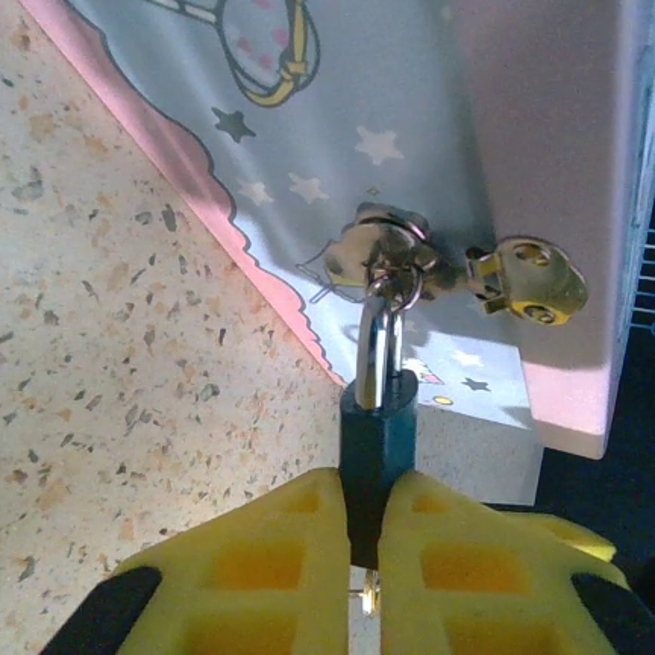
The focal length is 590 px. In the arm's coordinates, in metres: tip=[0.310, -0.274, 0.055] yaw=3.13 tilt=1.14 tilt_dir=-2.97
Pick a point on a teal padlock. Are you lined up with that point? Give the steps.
Teal padlock: pixel (376, 437)
Where the gripper would land if lowered vertically: (155, 440)
Offset right in the image ~ -0.004 m
Offset up in the image ~ 0.015 m
Image right, in the arm's axes = (cos(yaw), sin(yaw)) = (cos(3.13), sin(3.13)) = (-1.000, 0.012)
Image up, in the arm's axes = (-sin(yaw), cos(yaw)) = (-0.012, -1.000)
Move = offset right * image right + offset up * image up = -0.004 * (-1.000, 0.012) + 0.015 * (-0.012, -1.000) = (0.004, -0.015) m
Goal = tip + move = (0.310, -0.274) + (0.004, -0.015) = (0.314, -0.289) m
Length of the move = sqrt(0.004**2 + (-0.015)**2) = 0.016 m
Lined up (within 0.02 m)? 0.016 < 0.02, so yes
